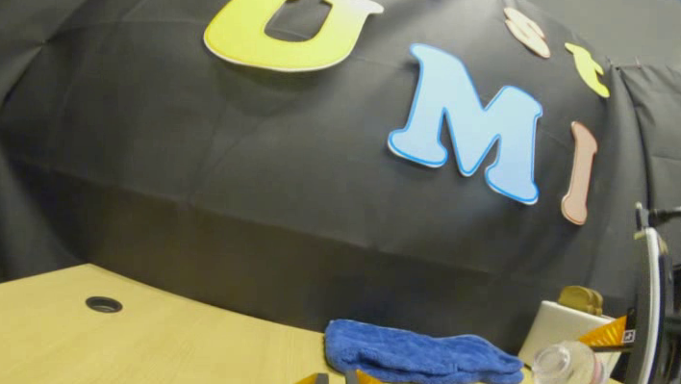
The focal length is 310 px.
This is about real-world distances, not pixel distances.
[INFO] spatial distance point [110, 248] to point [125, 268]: 5.4 cm
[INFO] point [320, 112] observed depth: 55.9 cm
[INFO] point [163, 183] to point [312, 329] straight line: 41.0 cm
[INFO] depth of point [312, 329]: 51.0 cm
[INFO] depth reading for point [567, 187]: 65.5 cm
